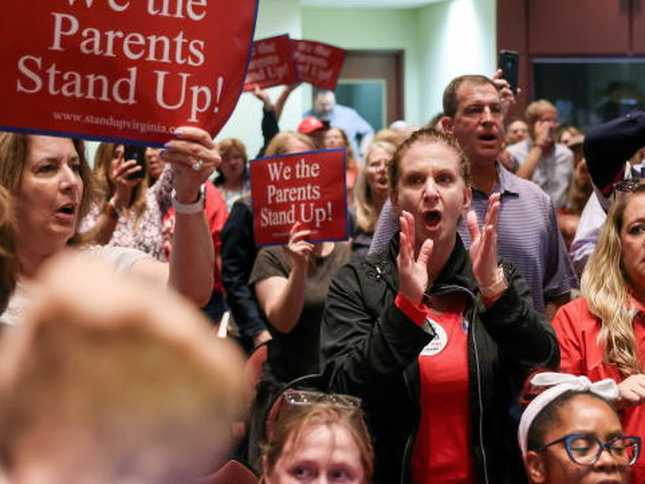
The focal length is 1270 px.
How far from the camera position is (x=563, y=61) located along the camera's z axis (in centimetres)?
1366

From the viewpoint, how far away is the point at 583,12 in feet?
44.0

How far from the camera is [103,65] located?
123 inches

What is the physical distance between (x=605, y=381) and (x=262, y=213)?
7.56ft

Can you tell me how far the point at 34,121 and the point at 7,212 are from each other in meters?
1.23

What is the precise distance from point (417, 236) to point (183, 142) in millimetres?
864

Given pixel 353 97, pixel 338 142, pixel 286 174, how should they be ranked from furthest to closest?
pixel 353 97 → pixel 338 142 → pixel 286 174

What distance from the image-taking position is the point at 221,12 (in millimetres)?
3210

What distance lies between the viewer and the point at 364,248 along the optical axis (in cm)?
559

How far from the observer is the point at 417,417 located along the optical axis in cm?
328

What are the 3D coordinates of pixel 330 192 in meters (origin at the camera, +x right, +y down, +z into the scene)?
(0.03, -0.20, 5.03)

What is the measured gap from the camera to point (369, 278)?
3514 millimetres

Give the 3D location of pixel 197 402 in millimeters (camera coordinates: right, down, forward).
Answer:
(-55, 72, 572)

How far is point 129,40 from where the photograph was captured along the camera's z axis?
123 inches

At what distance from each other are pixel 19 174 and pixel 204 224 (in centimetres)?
44

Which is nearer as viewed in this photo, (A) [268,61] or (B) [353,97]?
(A) [268,61]

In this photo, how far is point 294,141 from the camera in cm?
621

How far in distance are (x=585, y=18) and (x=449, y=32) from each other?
1.57 m

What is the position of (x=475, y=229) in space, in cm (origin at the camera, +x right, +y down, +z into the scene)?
(41, -3, 343)

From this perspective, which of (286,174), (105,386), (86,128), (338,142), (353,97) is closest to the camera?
(105,386)

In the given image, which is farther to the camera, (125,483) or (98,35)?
(98,35)

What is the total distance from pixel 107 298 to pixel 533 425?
99.0 inches
